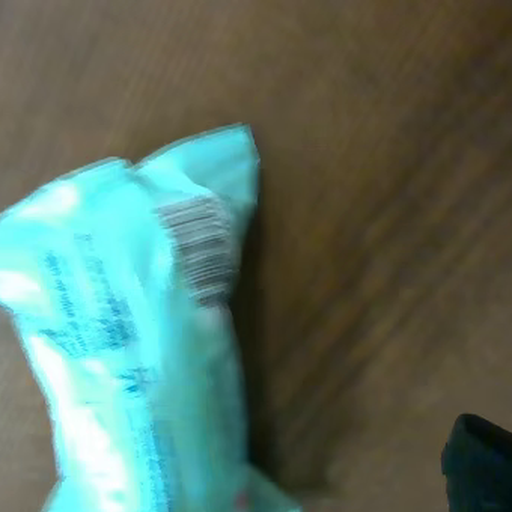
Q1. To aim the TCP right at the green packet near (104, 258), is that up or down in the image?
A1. up

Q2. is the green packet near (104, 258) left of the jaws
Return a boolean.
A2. true

